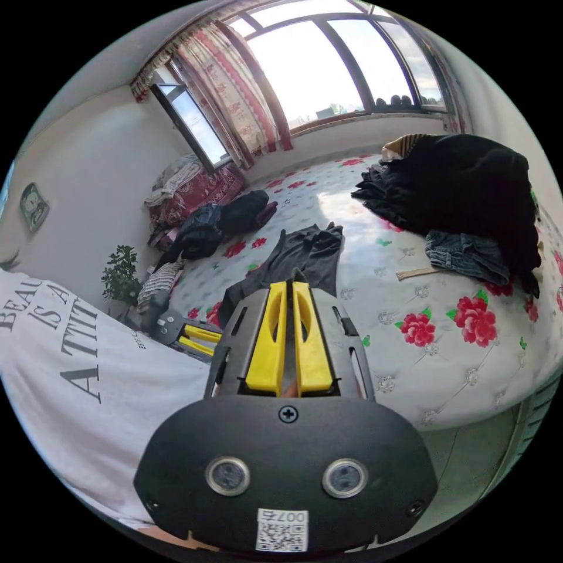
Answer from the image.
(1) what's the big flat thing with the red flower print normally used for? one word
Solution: sleeping
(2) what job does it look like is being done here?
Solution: sorting or folding clothes
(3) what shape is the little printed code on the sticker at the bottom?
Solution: a small square
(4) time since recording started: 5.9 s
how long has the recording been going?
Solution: it's been going for 5.9 seconds.
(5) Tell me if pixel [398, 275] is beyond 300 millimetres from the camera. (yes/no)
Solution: Yes
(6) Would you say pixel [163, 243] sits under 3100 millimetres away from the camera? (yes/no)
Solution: Yes
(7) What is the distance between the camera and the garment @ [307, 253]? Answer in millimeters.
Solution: 765
